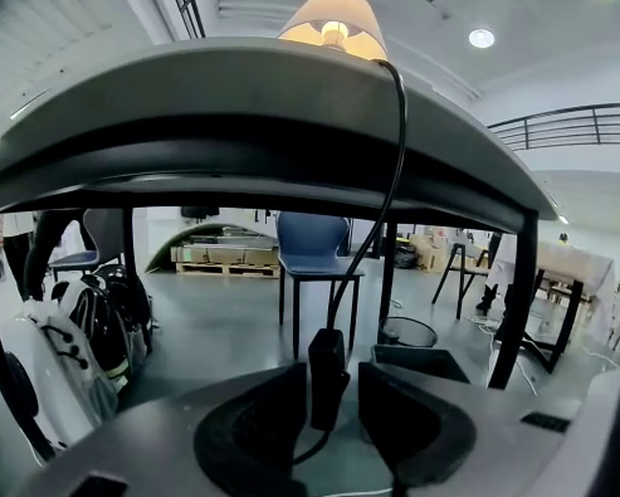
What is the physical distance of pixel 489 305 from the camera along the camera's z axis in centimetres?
147.8

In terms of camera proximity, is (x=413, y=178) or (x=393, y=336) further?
(x=393, y=336)

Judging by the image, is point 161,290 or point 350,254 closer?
point 161,290

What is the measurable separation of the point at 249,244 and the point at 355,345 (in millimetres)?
1573

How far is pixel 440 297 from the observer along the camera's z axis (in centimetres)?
175.0

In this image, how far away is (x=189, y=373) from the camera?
0.66 m

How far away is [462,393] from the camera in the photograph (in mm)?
43

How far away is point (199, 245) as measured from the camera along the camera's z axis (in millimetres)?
1987

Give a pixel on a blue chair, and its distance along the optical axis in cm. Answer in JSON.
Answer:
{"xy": [317, 247], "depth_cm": 115.3}

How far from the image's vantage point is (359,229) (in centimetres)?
379.0

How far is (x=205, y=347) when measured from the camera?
838 mm

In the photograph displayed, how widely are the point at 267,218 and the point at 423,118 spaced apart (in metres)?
2.96

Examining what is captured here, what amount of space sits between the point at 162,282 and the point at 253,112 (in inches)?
84.53

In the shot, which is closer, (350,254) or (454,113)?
(454,113)

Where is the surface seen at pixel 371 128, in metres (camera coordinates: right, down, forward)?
(0.041, -0.085, 0.119)

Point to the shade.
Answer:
[331,20]

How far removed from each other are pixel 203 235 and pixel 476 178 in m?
2.44

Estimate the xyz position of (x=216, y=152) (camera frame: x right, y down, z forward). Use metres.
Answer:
(-0.070, -0.072, 0.132)

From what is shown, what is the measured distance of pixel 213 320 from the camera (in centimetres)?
111.1
